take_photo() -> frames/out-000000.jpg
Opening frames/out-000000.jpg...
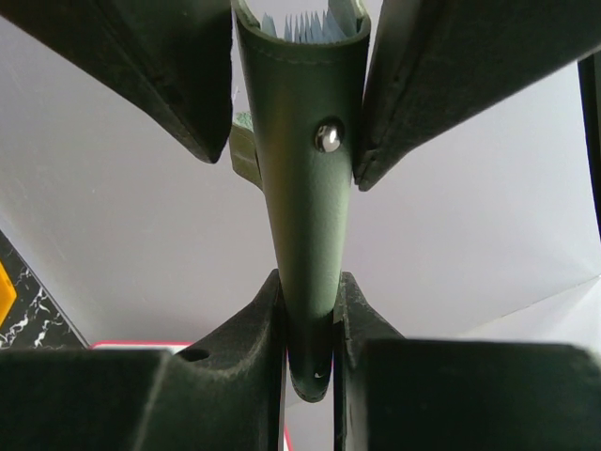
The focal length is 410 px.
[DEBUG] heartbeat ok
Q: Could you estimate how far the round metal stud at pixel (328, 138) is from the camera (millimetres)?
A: 73
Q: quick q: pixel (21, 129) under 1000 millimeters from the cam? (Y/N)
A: Y
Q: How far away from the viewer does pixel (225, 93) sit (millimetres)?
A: 88
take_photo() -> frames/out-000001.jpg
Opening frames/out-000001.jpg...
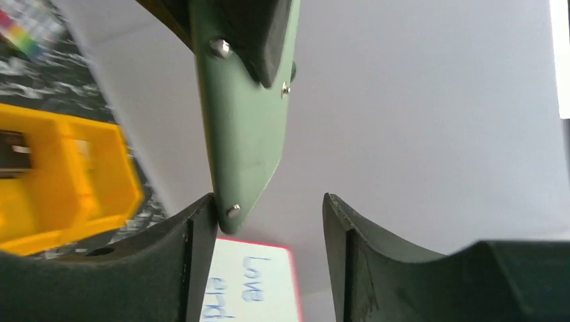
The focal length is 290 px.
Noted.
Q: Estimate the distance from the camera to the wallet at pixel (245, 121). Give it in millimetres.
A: 103
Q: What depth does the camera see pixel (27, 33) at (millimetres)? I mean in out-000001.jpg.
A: 479
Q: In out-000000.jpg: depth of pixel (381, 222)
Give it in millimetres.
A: 722
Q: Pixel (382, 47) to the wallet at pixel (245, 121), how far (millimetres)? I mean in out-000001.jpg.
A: 611
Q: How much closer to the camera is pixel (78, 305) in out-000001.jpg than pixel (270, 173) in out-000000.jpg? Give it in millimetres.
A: 32
